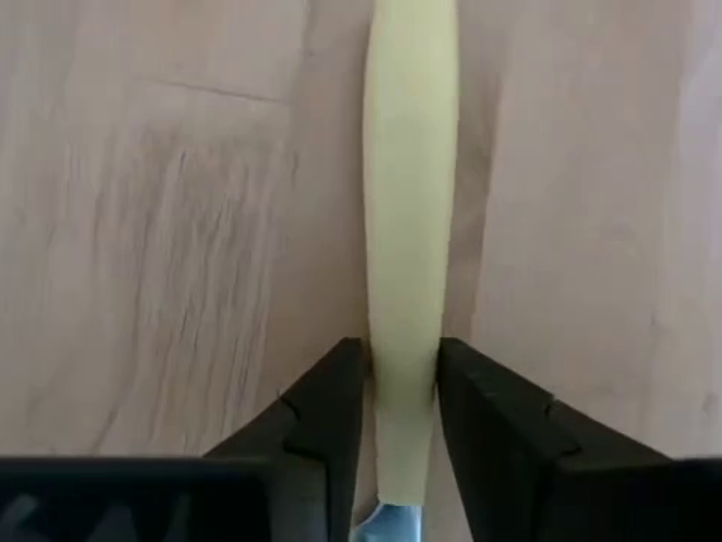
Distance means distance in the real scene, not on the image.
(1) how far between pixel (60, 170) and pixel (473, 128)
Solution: 80 mm
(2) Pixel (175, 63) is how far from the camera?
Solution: 90 mm
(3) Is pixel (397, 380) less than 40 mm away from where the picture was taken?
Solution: no
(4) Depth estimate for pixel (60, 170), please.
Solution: 87 mm
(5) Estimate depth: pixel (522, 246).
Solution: 105 mm
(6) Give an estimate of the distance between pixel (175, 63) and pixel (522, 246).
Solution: 79 mm
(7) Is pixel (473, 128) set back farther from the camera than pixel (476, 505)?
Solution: yes
